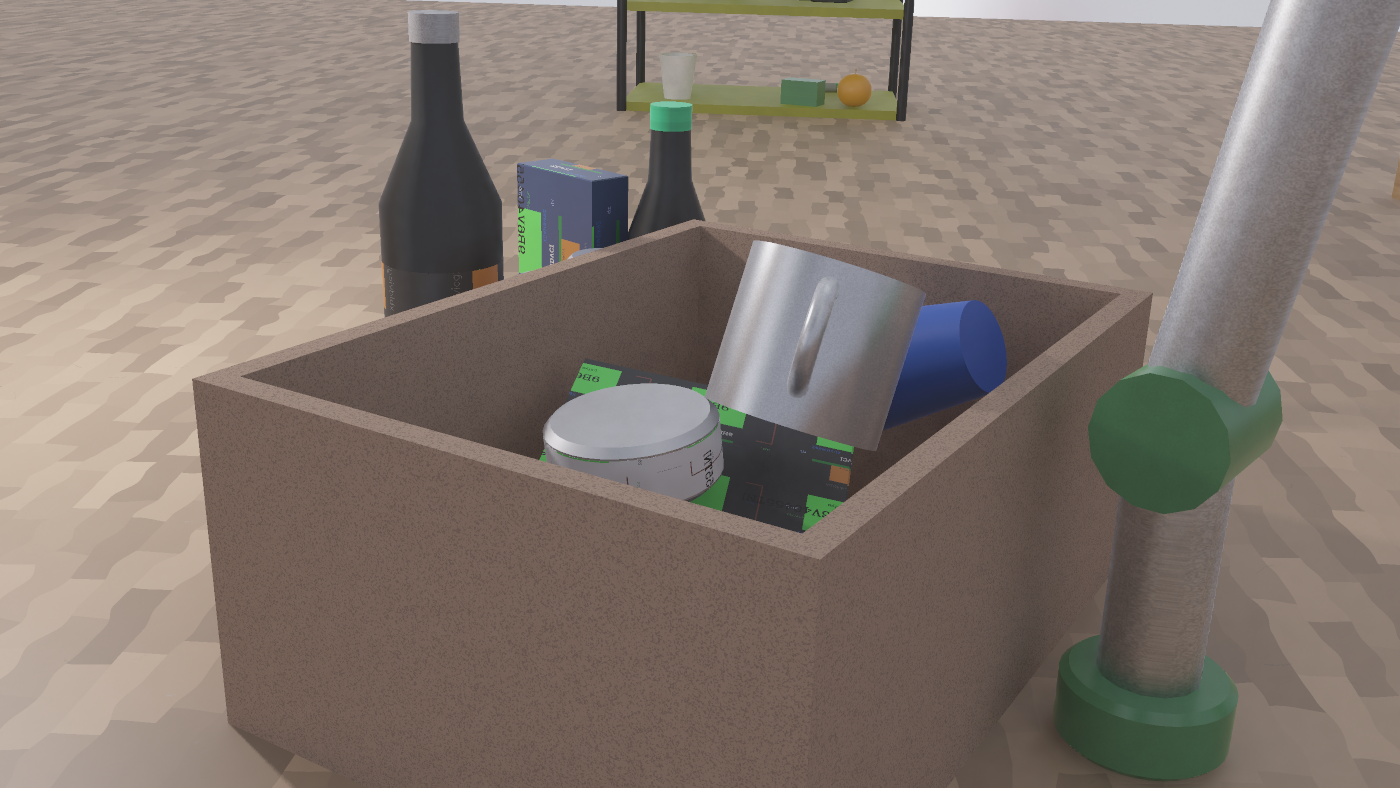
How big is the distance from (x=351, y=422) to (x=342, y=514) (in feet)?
0.136

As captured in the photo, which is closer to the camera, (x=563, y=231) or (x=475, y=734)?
(x=475, y=734)

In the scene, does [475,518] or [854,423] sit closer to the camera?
[475,518]

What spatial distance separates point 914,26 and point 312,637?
4339 mm

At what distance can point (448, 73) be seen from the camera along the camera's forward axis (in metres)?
0.823

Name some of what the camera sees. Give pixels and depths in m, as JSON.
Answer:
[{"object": "can", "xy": [640, 438], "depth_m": 0.630}]

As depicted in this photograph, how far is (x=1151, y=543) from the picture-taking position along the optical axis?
59.7cm

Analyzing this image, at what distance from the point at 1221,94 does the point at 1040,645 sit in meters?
2.658

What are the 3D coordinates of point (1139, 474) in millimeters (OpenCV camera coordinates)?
(186, 34, 582)

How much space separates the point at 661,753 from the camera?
0.498 metres

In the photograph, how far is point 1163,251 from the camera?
5.237ft

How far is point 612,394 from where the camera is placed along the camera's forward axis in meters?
0.683

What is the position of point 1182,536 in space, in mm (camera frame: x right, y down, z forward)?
(207, 61, 591)

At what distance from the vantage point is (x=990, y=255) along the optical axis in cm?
155.6

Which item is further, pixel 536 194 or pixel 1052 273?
pixel 1052 273

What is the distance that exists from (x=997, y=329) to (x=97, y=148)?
171.5cm

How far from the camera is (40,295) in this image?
4.289 feet

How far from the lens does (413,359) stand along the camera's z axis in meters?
0.681
